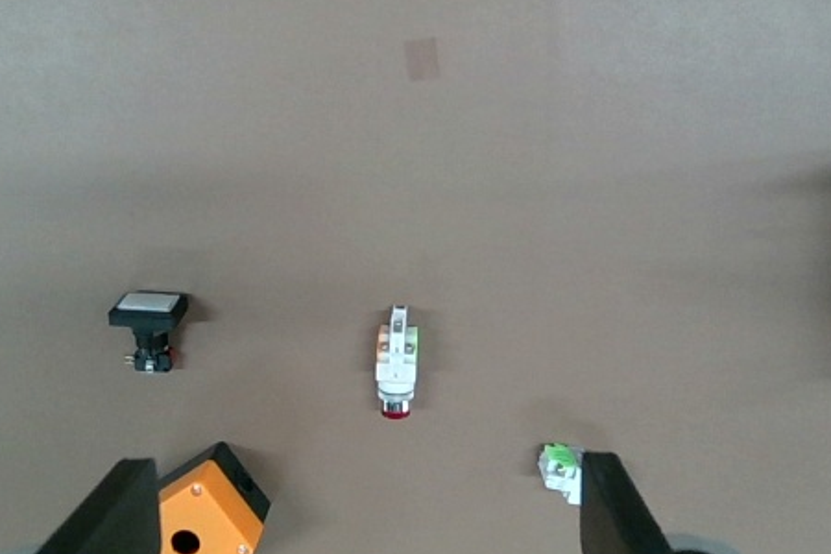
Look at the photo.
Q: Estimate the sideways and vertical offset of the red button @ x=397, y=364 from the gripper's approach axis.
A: 0.6 cm left / 9.0 cm down.
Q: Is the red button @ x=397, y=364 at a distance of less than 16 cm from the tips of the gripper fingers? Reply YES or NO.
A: NO.
